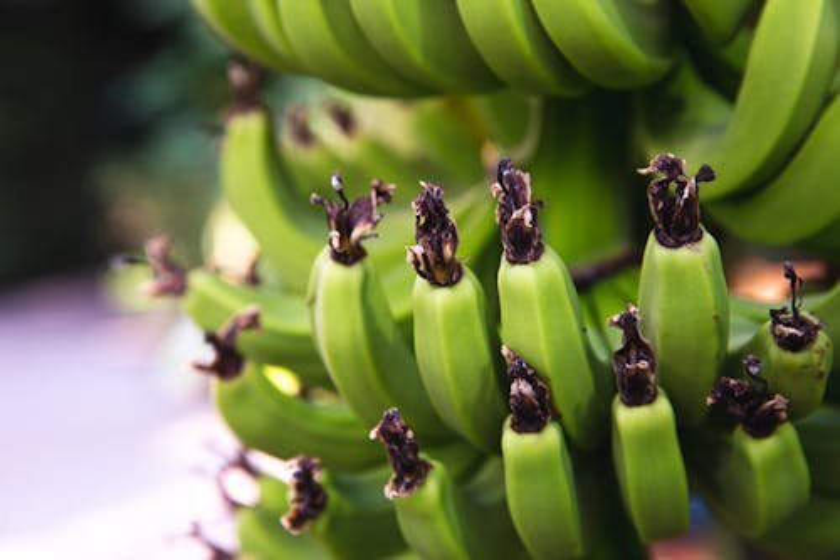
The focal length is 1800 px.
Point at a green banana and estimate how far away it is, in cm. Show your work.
Pixel: (546, 311)
Edge pixels: (499, 163), (590, 446)
Size in pixels = √((590 - 499)² + (446 - 163)²) = 297 px
Physical size ≈ 11.9 cm
Depth = focal length × physical size / size in pixels = 1800 × 11.9 / 297 = 72.1 cm
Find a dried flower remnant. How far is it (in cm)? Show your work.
Pixel: (434, 239)
Edge pixels: (427, 184), (441, 285)
Size in pixels = √((441 - 427)² + (285 - 184)²) = 102 px
Physical size ≈ 4.0 cm
Depth = focal length × physical size / size in pixels = 1800 × 4.0 / 102 = 70.6 cm
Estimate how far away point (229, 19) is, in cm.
84.8
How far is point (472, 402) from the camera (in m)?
0.744
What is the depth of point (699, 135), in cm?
81.9
